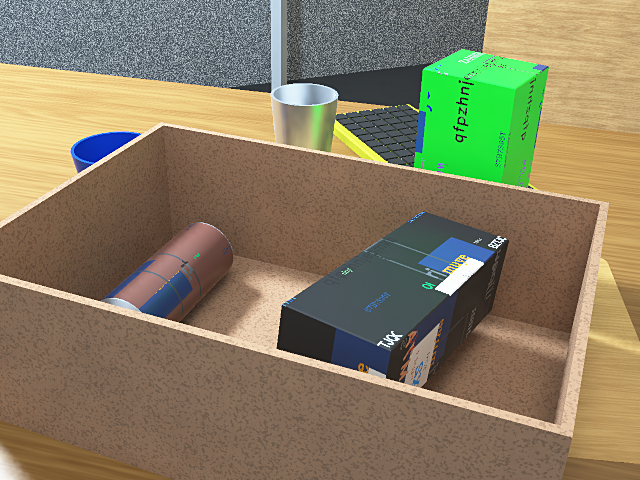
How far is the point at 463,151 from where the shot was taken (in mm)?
616

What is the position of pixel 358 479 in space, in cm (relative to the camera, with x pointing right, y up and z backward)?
(2.1, -13.1, -42.1)

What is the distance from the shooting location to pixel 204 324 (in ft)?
2.037

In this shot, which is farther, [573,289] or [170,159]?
[170,159]

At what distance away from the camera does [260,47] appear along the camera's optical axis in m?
3.299

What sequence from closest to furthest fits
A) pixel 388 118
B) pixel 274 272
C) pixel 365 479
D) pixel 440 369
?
1. pixel 365 479
2. pixel 440 369
3. pixel 274 272
4. pixel 388 118

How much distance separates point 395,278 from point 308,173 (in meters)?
0.181

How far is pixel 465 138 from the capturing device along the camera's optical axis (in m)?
0.610

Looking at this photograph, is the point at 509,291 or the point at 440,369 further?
the point at 509,291

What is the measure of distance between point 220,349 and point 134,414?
92 mm

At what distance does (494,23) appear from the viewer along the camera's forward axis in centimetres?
173.7

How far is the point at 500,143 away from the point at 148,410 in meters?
0.327

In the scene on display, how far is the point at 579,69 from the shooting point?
1738 mm

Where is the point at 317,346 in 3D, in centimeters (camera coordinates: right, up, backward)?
(-0.1, -6.1, -44.2)

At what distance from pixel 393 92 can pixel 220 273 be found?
109.54 inches

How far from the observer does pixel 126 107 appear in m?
1.052

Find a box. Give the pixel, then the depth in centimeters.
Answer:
(398, 301), 46.6 centimeters

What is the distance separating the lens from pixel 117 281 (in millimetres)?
660
